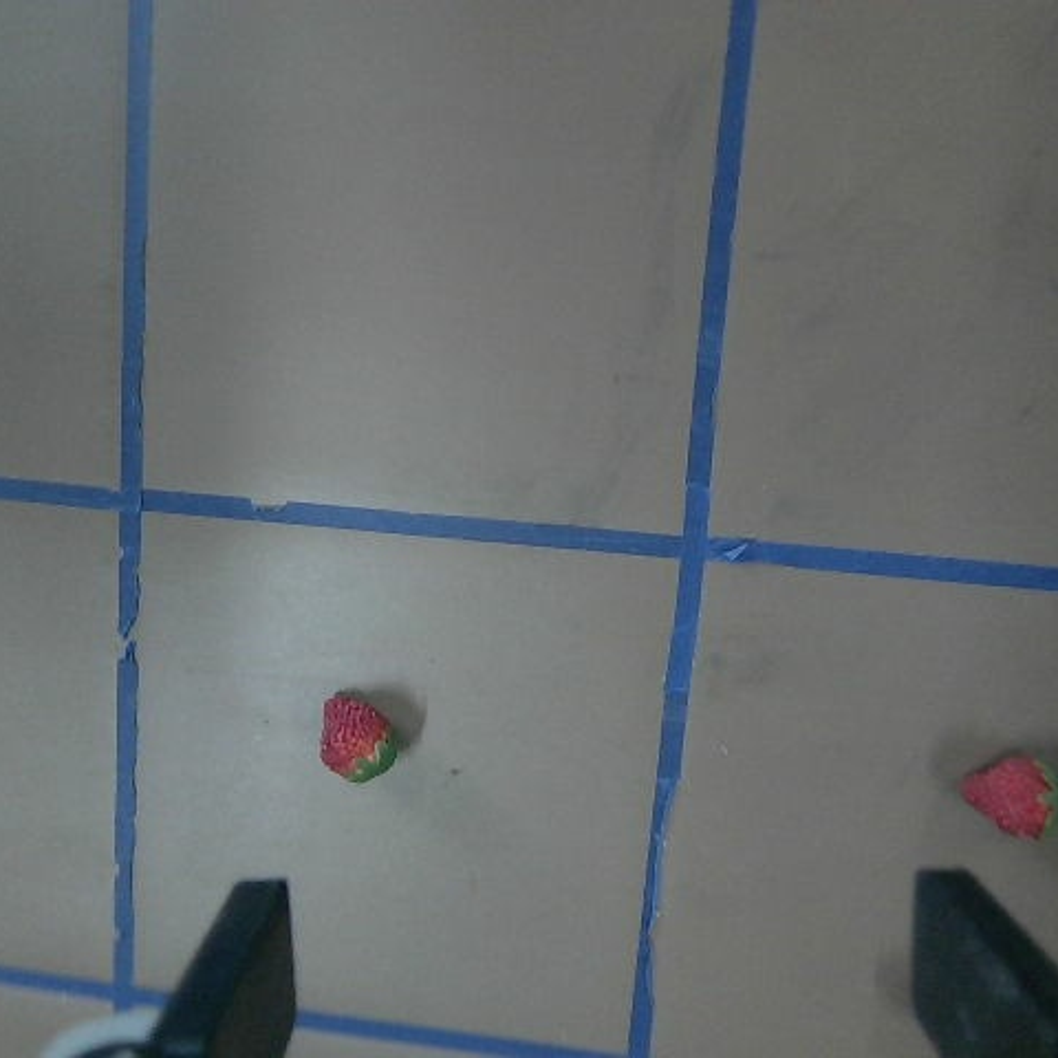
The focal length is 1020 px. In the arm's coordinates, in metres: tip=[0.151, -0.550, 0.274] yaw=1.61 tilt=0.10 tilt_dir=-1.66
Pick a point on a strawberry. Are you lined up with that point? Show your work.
Strawberry: at (355, 739)
Going straight down, the gripper lands at: (622, 608)
Error right in the picture ~ -0.110 m
Error up in the picture ~ -0.050 m
Picture right, in the arm's axes = (cos(yaw), sin(yaw)) = (cos(1.61), sin(1.61)) = (-0.039, 0.999)
Picture up, in the arm's axes = (-sin(yaw), cos(yaw)) = (-0.999, -0.039)
Move = error right * picture right + error up * picture up = -0.110 * (-0.039, 0.999) + (-0.050) * (-0.999, -0.039) = (0.054, -0.108) m
Goal = tip + move = (0.151, -0.550) + (0.054, -0.108) = (0.205, -0.658) m
Distance to move = sqrt(0.054**2 + (-0.108)**2) = 0.121 m
Lined up (within 0.02 m)? 0.121 >= 0.02, so no
